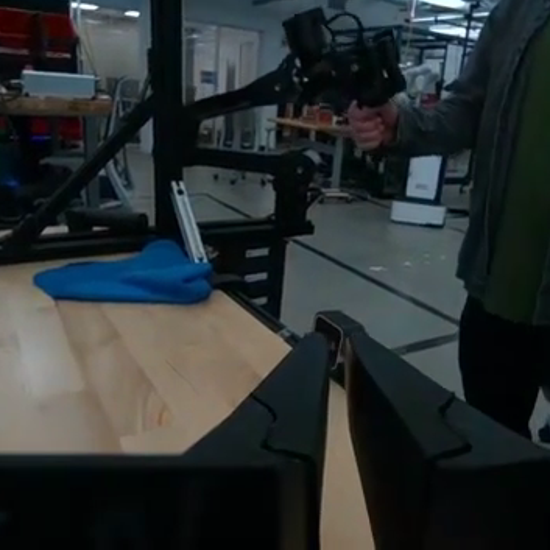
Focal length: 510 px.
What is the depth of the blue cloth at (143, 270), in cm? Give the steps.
Physical size: about 21.0 cm
Edges: (57, 267), (211, 273)
Apparent size = sqrt((211 - 57)^2 + (273 - 267)^2) = 154 px
Depth = focal length * physical size / apparent size = 510 * 21.0 / 154 = 69.5 cm
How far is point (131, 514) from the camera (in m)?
0.036
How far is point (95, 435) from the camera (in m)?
0.370
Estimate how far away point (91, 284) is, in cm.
61.9
